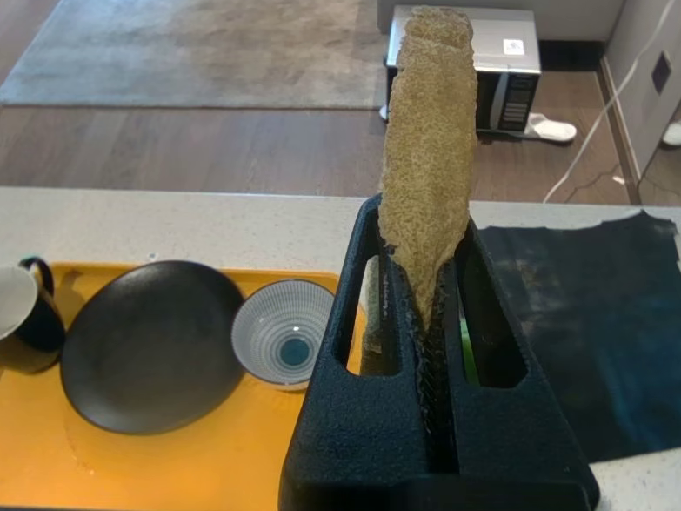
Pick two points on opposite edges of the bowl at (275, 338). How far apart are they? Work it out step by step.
Physical size ≈ 10.7 cm
Edge pixels: (262, 380), (294, 279)
Size in pixels = √((294 − 262)² + (380 − 279)²) = 106 px
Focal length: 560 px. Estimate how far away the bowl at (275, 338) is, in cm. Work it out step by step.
Distance = focal length × physical size / size in pixels = 560 × 10.7 / 106 = 56.5 cm
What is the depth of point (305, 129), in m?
1.97
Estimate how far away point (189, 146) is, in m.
1.93
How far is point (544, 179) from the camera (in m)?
1.87
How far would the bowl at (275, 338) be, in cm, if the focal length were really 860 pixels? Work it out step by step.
Distance = focal length × physical size / size in pixels = 860 × 10.7 / 106 = 86.8 cm
